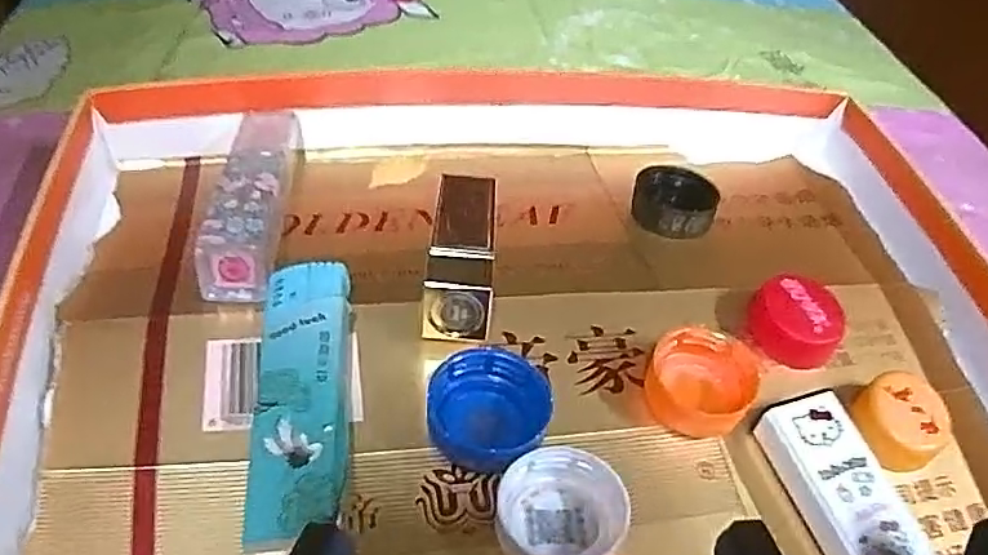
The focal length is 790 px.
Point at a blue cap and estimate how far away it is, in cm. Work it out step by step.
Location: (488, 400)
Edges: (427, 409), (551, 409)
Size in pixels = 551 - 427 = 124 px
Physical size: about 3.0 cm
Distance from the camera = focal length * physical size / size in pixels = 790 * 3.0 / 124 = 19.1 cm
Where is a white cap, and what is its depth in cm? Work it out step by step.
Location: (560, 516)
Edges: (495, 509), (629, 519)
Size in pixels = sqrt((629 - 495)^2 + (519 - 509)^2) = 134 px
Physical size: about 3.1 cm
Distance from the camera = focal length * physical size / size in pixels = 790 * 3.1 / 134 = 18.3 cm
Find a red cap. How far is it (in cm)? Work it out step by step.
Location: (796, 319)
Edges: (757, 289), (833, 351)
Size in pixels = sqrt((833 - 757)^2 + (351 - 289)^2) = 98 px
Physical size: about 3.0 cm
Distance from the camera = focal length * physical size / size in pixels = 790 * 3.0 / 98 = 24.2 cm
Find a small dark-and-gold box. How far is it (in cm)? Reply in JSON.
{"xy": [459, 249], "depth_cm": 21.4}
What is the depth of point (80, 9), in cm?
35.5
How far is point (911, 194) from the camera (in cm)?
27.6
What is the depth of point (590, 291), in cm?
24.0
